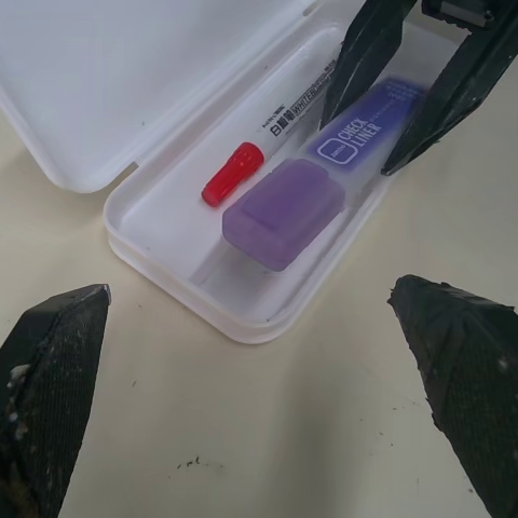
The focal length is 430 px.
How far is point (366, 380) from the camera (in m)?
0.154
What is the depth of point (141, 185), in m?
0.187
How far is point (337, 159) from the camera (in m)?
0.162
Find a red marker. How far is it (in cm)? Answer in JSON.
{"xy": [233, 174], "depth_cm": 18.7}
